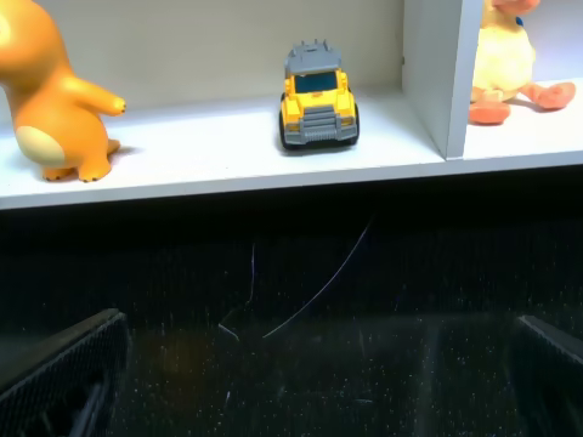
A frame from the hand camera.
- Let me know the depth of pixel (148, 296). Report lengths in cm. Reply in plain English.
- Pixel (148, 296) sits 34.1 cm from the camera.
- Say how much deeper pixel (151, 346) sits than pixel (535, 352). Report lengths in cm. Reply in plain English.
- Pixel (151, 346) sits deeper in the scene than pixel (535, 352), by 20.9 cm.
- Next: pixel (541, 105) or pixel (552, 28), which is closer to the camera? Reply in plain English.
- For pixel (541, 105) versus pixel (552, 28), closer to the camera is pixel (541, 105).
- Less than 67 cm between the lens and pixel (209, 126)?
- Yes
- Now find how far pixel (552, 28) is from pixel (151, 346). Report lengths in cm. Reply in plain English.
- A string stretched from pixel (151, 346) to pixel (552, 28) would measure 47.7 cm.
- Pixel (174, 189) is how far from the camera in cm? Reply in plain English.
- The image puts pixel (174, 189) at a depth of 31.4 cm.
